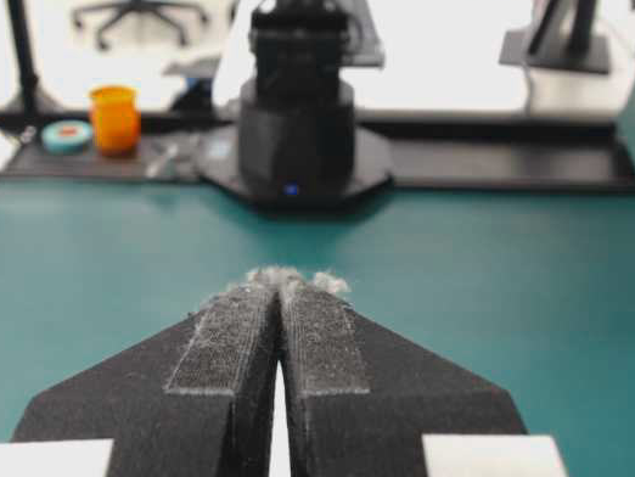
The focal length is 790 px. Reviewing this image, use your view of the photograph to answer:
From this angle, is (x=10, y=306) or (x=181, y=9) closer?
(x=10, y=306)

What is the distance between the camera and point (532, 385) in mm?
567

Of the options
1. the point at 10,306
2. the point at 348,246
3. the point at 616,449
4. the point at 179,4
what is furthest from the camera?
the point at 179,4

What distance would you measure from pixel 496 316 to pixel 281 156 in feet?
0.873

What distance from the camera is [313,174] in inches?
30.92

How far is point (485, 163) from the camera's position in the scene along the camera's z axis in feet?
2.947

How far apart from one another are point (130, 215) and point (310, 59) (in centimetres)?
22.7

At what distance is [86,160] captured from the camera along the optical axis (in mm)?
869

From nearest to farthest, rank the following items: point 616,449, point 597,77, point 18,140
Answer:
point 616,449 → point 18,140 → point 597,77

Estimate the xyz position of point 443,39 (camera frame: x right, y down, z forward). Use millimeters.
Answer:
(211, -333, 1346)

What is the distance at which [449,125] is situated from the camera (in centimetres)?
97.0

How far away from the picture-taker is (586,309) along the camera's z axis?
654mm

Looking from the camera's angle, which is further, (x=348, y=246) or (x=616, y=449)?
(x=348, y=246)

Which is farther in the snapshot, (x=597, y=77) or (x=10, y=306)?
(x=597, y=77)

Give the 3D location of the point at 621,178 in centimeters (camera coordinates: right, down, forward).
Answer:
(33.3, -6.6, 88.0)

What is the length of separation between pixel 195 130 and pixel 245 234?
26.2 centimetres

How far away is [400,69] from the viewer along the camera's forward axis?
1.195 meters

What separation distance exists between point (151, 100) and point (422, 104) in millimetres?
359

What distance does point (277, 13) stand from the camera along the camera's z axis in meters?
0.708

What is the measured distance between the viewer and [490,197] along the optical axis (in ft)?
2.712

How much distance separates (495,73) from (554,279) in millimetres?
580

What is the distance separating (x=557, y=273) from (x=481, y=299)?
0.088 meters

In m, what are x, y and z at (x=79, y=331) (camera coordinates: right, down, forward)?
(-0.182, 0.071, 0.597)
